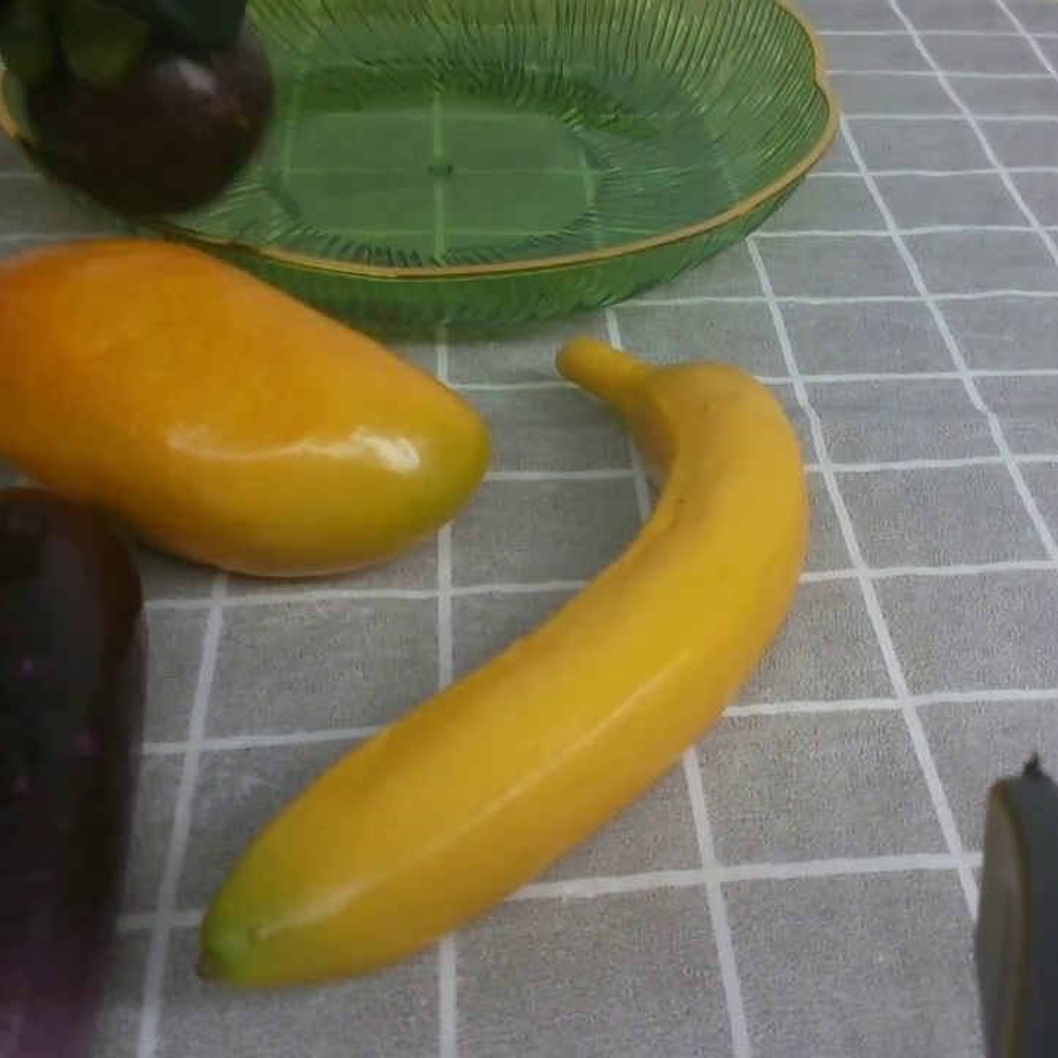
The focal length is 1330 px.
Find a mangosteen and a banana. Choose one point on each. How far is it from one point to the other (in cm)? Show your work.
Mangosteen: at (146, 141), depth ≈ 31.1 cm
Banana: at (479, 788), depth ≈ 21.4 cm
Gap across the image ≈ 16.1 cm
Depth gap = 31.1 - 21.4 = 9.7 cm
Straight-line distance = √(gap across the image² + depth gap²) = √(16.1² + 9.7²) = 18.8 cm
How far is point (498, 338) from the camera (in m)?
0.372
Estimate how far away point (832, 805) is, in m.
0.260
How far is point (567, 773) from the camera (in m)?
0.220
